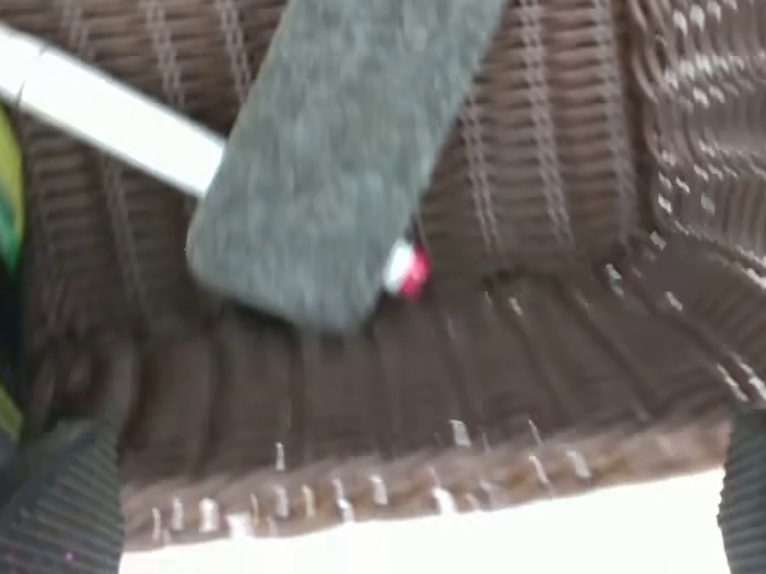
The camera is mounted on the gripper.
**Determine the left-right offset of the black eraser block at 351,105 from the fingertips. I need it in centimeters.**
Left: 1.4 cm.

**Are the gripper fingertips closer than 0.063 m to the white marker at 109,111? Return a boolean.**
False

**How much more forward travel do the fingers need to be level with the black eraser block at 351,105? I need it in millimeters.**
Around 117 mm.

